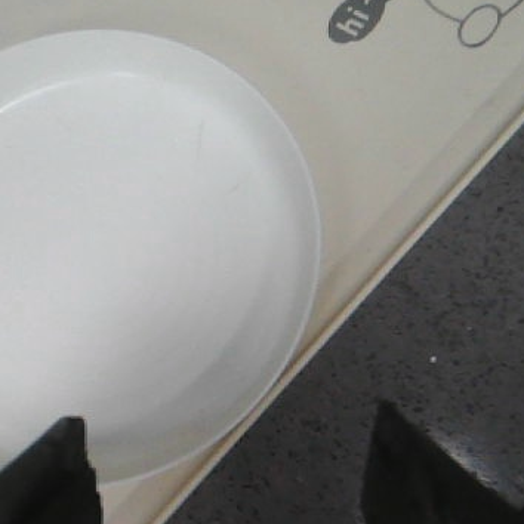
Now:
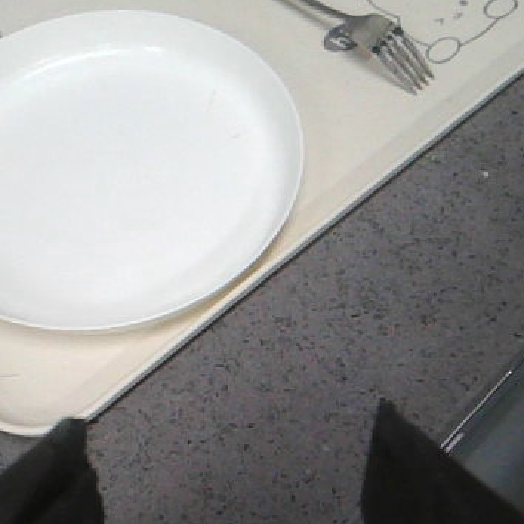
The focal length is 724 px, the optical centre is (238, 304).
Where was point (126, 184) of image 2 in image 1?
[114, 264]
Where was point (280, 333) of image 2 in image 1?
[310, 441]
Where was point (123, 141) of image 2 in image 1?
[102, 204]
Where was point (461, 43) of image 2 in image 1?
[501, 13]
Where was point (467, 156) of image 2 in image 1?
[513, 180]
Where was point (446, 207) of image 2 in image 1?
[490, 257]
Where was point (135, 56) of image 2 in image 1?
[99, 82]
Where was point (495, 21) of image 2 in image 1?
out of view
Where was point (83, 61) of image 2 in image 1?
[38, 95]
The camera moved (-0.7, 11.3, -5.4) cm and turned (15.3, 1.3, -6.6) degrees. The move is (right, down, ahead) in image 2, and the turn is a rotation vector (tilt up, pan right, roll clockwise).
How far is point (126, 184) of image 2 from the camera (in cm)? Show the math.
In image 1: (114, 264)
Lens distortion: small
With the camera's turn undone = (114, 264) rotated by (-15.3, -1.3, 6.6) degrees = (89, 444)
Shift in y = 444 - 184 = 260 px
Pixels from centre = 444 - 304 = 140 px
Depth = (focal length * move down - pixels from centre * move ahead) / shift = (724 * 11.3 - 140 * (-5.4)) / 260 = (8181.2 - (-756)) / 260 = 8937.2 / 260 = 34.4 cm
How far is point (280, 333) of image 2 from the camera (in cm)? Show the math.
In image 1: (310, 441)
Lens distortion: small
With the camera's turn undone = (310, 441) rotated by (-15.3, -1.3, 6.6) degrees = (270, 664)
Shift in y = 664 - 333 = 331 px
Pixels from centre = 664 - 304 = 360 px
Depth = (focal length * move down - pixels from centre * move ahead) / shift = (724 * 11.3 - 360 * (-5.4)) / 331 = (8181.2 - (-1944)) / 331 = 10125.2 / 331 = 30.6 cm
